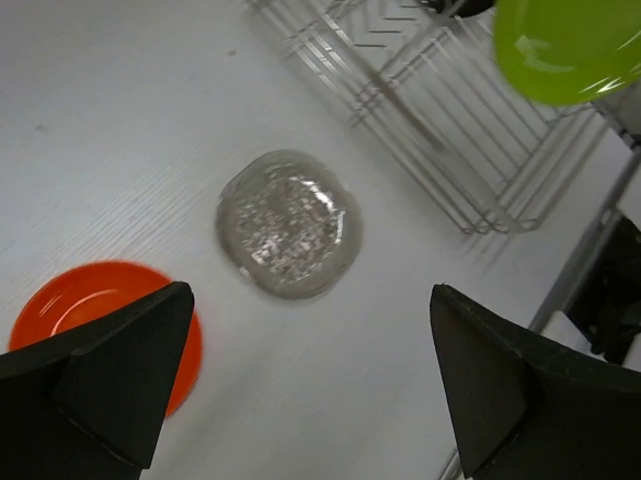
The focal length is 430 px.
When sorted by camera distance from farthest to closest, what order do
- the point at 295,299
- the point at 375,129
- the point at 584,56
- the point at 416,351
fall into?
the point at 375,129
the point at 416,351
the point at 295,299
the point at 584,56

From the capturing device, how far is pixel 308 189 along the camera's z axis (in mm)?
463

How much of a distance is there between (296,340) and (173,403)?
128 millimetres

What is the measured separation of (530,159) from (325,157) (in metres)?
0.30

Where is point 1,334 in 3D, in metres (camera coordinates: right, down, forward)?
(-0.266, 0.079, 0.356)

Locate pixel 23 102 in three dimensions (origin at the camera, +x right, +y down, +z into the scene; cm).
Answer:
(-27.4, -12.7, 39.7)

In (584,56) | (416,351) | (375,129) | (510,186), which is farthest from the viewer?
(510,186)

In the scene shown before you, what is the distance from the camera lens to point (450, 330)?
0.403ft

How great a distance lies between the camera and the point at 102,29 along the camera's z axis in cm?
43.5

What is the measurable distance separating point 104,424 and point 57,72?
428 millimetres

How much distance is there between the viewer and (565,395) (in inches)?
2.48

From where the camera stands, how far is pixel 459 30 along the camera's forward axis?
591 millimetres

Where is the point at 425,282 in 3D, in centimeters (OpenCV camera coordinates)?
(12.2, 4.9, 49.6)

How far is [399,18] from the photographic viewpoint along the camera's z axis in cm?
55.9

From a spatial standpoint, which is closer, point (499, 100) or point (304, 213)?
point (304, 213)

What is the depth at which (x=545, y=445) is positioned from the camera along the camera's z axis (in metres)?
0.07

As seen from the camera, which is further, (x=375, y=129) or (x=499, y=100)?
(x=499, y=100)

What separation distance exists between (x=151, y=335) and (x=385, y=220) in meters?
0.40

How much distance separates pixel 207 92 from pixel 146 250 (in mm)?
180

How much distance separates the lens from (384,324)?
0.47 m

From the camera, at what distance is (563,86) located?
0.34 meters

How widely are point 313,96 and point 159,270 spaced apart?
0.846ft

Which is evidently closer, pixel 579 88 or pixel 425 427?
pixel 579 88
